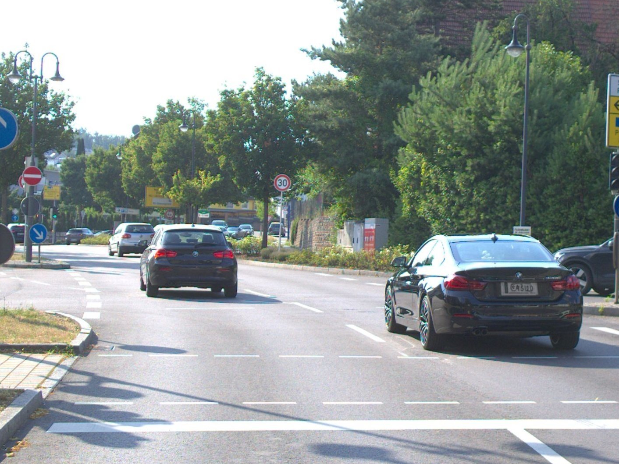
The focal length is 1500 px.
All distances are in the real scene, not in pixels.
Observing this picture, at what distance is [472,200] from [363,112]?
12.2 m

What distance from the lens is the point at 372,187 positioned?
2157 inches

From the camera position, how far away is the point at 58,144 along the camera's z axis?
57277 mm

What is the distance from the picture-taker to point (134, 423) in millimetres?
11128

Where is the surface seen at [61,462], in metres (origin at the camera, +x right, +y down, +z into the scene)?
(-1.55, 1.43, 9.39)

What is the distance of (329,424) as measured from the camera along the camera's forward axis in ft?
36.5

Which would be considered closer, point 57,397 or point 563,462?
point 563,462

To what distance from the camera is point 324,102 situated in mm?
57325

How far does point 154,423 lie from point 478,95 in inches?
1392

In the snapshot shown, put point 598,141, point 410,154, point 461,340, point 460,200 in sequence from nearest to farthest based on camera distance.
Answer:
point 461,340, point 598,141, point 460,200, point 410,154

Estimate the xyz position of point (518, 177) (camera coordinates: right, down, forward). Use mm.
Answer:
(6021, -1575, 43305)

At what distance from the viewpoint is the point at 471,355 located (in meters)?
17.3

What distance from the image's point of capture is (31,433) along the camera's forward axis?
34.8 ft

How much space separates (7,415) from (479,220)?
35.0 metres

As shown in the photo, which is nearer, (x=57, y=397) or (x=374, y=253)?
(x=57, y=397)

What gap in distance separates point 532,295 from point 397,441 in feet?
21.8

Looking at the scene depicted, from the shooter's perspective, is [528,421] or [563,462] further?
[528,421]

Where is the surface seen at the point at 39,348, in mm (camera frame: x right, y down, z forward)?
(-2929, 1255, 16271)

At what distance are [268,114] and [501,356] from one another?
39771mm

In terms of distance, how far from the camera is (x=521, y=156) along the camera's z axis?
42639 mm

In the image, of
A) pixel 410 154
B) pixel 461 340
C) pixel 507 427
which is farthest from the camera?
pixel 410 154

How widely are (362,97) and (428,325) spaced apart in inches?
1440

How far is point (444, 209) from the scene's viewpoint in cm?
4689
